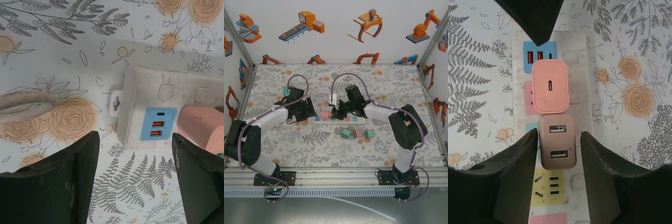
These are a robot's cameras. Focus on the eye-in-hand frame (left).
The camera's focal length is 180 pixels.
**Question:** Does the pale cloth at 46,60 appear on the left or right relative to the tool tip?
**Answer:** Left.

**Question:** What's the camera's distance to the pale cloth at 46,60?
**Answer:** About 5.7 inches.

